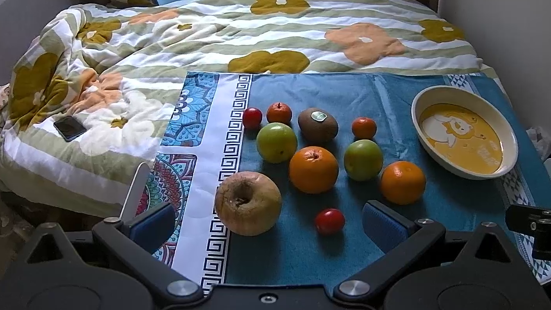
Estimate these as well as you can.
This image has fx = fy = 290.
Q: Reading this photo right to left, which comes first, the phone or the kiwi?
a: the phone b: the kiwi
A: b
Q: To pan the camera from the phone toward the small red fruit @ (x=331, y=221), which way should it not turn, left or right?
a: right b: left
A: b
Q: Were the photo printed and hung upside down on a wall, which of the phone or the small red fruit @ (x=331, y=221) would be seen nearer the ceiling?
a: the small red fruit b: the phone
A: a
